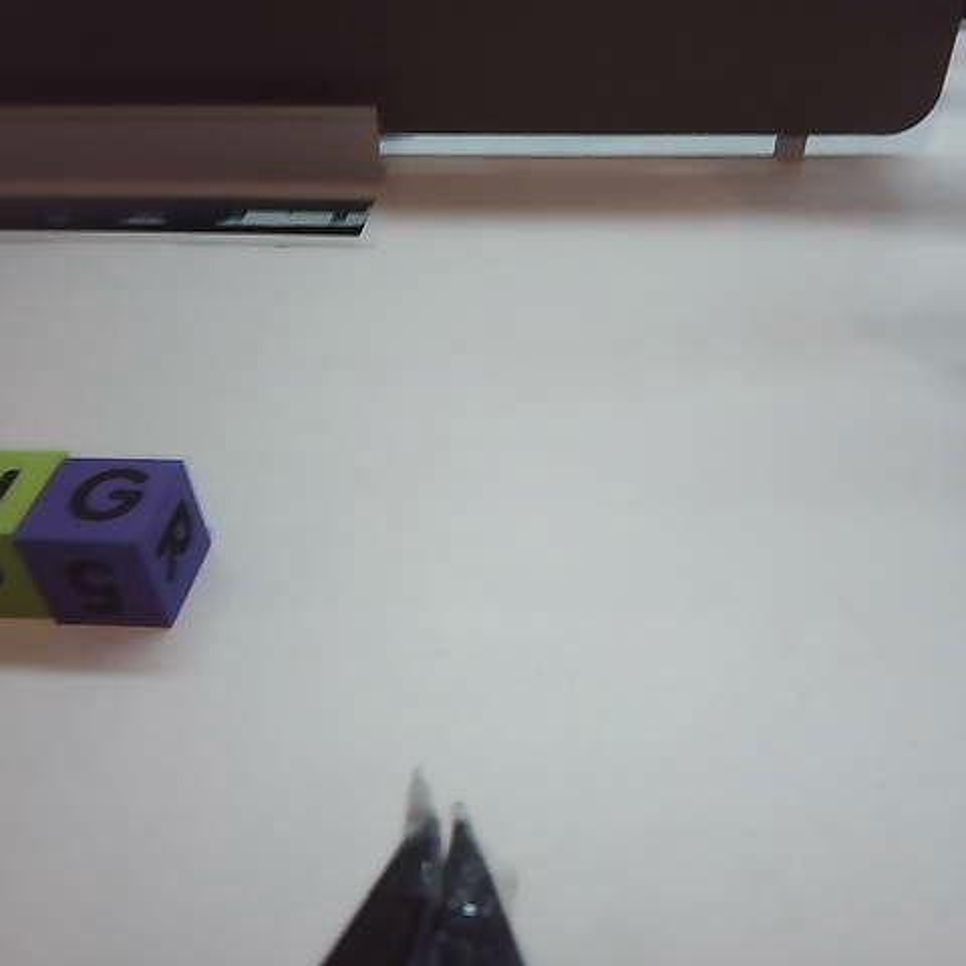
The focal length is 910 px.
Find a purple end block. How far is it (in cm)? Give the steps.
Pixel: (115, 542)
Opposite edges: (15, 542), (208, 542)
Apparent size = 208 - 15 = 193 px
Physical size ~ 7.7 cm
Depth = focal length * physical size / apparent size = 910 * 7.7 / 193 = 36.3 cm
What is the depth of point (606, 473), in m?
0.455
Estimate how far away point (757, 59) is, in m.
0.671
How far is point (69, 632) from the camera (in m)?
0.384
